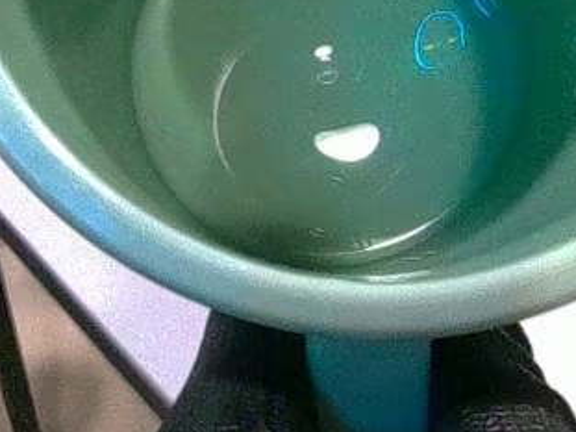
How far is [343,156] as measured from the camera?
0.11m

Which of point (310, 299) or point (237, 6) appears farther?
point (237, 6)

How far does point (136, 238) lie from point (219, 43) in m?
0.06

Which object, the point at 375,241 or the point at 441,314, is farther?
the point at 375,241

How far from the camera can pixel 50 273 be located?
0.25 metres

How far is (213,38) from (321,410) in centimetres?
6.4

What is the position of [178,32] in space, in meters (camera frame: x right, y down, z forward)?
(-0.016, -0.027, 0.111)

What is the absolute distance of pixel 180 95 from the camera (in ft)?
0.36

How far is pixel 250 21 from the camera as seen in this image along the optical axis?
11.2 cm

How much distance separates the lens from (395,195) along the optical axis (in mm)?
111

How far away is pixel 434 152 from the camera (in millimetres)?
111

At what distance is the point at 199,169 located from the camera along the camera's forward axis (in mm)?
107

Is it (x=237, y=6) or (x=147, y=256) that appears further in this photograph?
(x=237, y=6)

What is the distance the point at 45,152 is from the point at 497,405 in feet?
0.14

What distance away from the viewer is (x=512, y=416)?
62 millimetres

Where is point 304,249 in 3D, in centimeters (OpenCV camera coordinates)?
(0.2, 0.5, 10.6)

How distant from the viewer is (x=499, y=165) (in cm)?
10.8

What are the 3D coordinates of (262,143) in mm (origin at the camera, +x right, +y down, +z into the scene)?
(-4, -11, 110)

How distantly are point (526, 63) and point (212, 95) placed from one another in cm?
4.6

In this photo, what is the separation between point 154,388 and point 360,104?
13.2 cm
